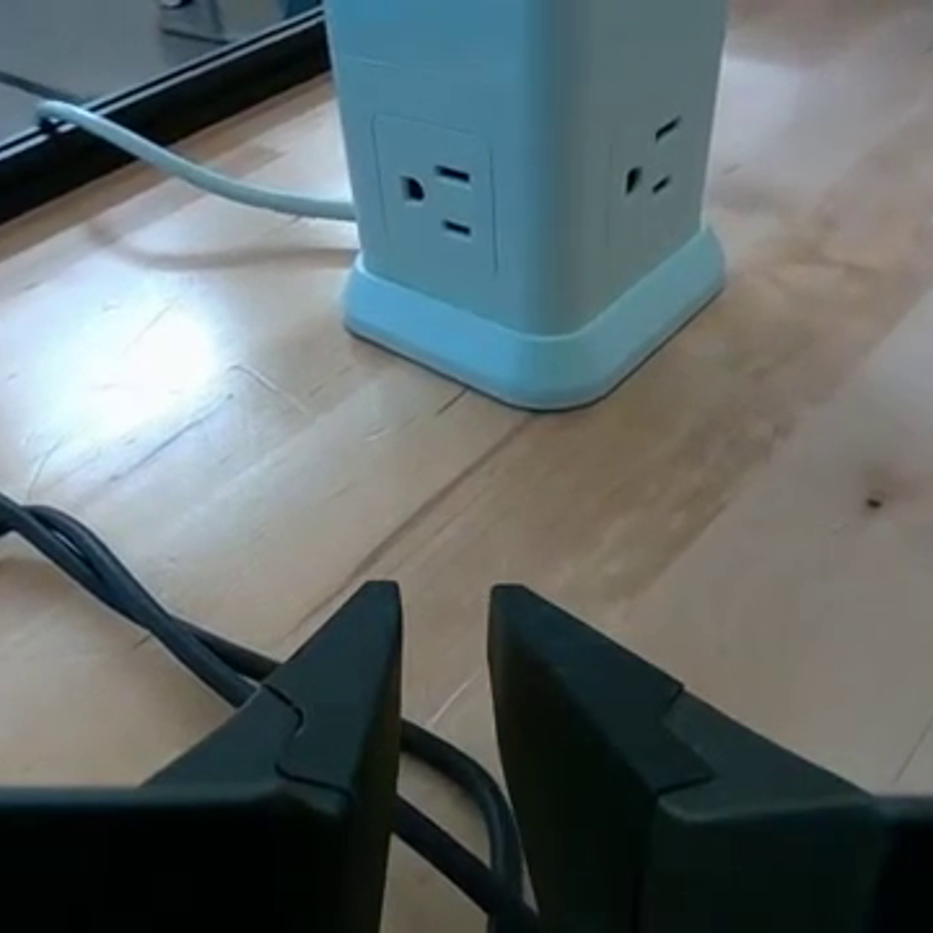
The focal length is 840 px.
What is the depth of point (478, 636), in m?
0.152
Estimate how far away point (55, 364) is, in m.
0.240
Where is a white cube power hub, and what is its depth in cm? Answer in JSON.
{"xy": [527, 104], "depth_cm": 15.7}
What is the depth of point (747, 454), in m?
0.175
